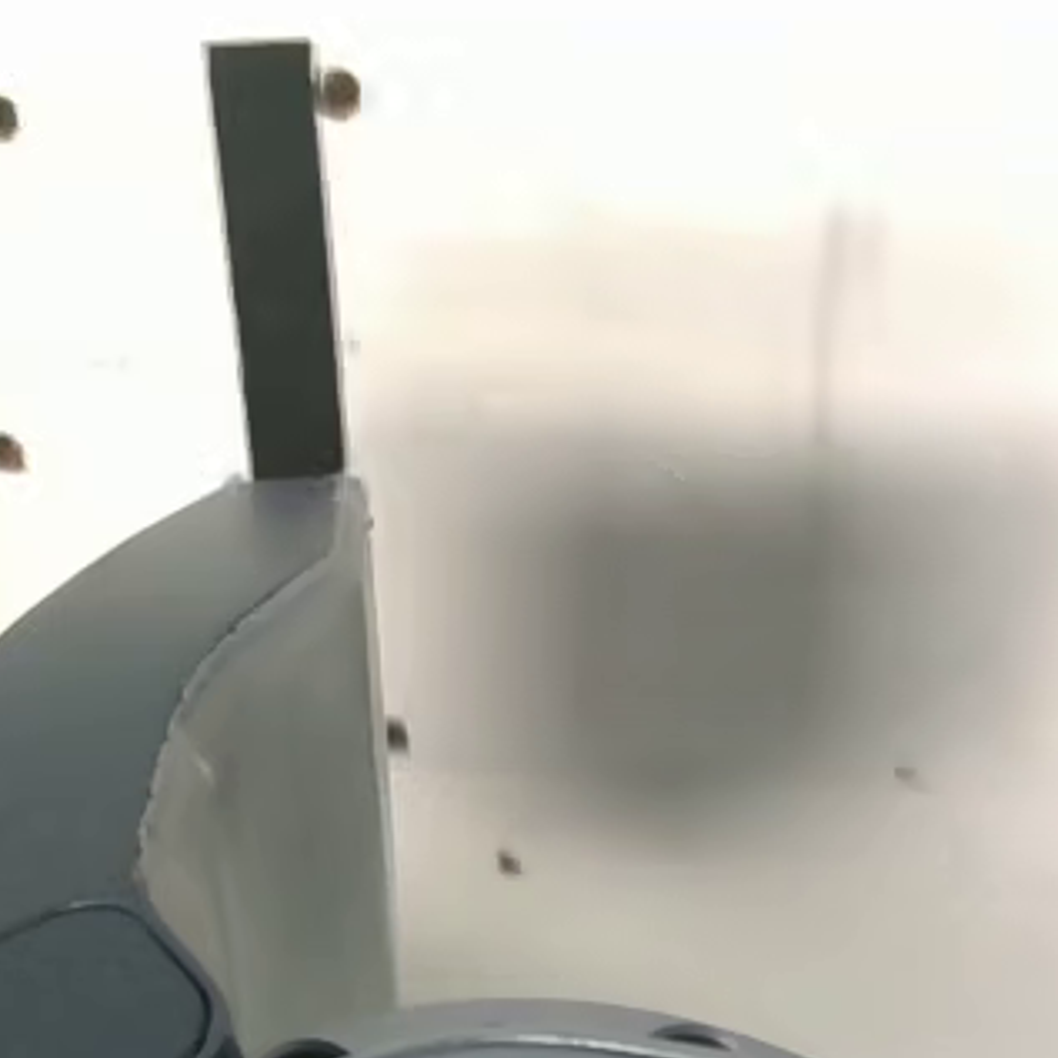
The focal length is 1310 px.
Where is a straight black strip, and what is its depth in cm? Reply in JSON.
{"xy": [261, 81], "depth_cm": 23.2}
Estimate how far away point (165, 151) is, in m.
0.240
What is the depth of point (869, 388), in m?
0.243
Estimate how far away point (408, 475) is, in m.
0.263
